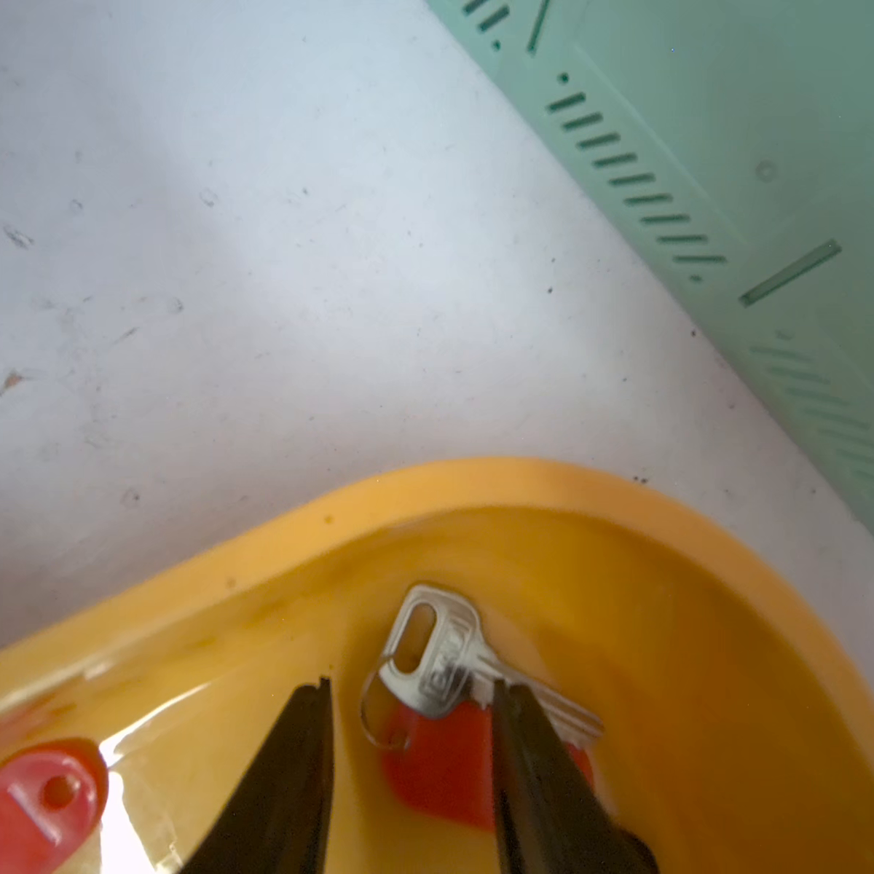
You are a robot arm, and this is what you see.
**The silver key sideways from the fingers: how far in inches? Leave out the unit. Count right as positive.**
0.3

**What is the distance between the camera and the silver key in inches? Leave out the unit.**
4.3

